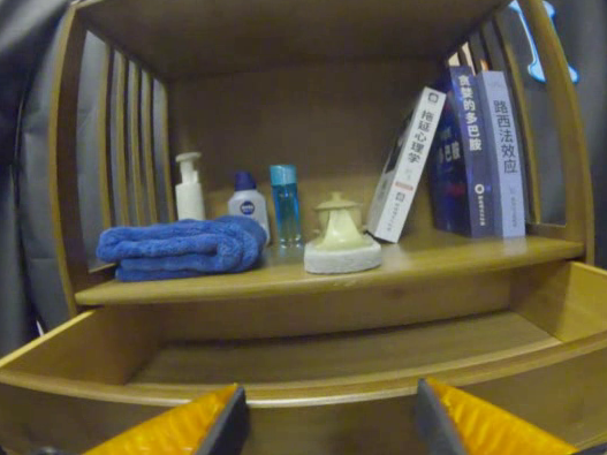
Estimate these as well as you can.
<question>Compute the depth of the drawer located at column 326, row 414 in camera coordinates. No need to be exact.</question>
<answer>Around 6 in</answer>
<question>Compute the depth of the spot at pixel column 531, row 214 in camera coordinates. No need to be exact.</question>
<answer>Around 17 in</answer>
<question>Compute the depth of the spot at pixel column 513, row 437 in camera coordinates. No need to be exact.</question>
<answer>Around 3 in</answer>
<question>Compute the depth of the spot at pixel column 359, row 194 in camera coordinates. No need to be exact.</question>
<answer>Around 26 in</answer>
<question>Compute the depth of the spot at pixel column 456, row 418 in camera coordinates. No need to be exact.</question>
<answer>Around 4 in</answer>
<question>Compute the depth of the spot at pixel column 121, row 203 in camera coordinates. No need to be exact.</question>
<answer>Around 19 in</answer>
